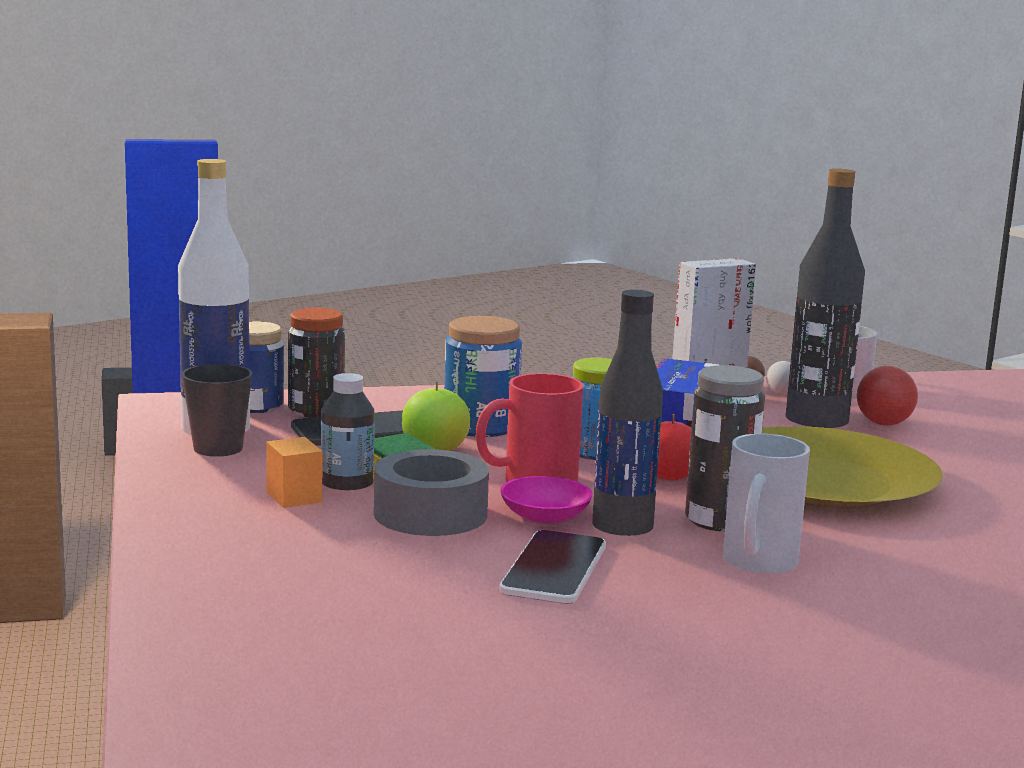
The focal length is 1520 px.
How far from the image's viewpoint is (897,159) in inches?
207.29

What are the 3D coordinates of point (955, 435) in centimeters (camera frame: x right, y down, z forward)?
(52.5, 6.1, 180.2)

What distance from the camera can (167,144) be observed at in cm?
331.9

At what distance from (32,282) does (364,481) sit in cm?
382.5

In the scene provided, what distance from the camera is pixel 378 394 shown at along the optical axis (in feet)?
6.13

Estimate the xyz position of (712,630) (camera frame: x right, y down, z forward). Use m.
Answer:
(0.166, 0.205, 1.263)

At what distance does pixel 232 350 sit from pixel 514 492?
1.224ft

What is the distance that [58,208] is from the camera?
505.7cm

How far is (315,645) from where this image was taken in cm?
120.8

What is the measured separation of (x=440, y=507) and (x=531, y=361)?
3553mm

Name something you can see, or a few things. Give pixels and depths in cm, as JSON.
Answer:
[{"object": "bottle", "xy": [827, 316], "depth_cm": 177.1}]

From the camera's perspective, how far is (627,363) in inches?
55.94

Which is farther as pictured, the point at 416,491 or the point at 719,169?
the point at 719,169

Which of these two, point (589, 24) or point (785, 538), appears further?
point (589, 24)

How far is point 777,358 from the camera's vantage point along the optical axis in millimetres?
5135

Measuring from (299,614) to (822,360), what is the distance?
785 millimetres

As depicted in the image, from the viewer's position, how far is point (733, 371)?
1.47 metres

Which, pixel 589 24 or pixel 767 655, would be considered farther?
pixel 589 24
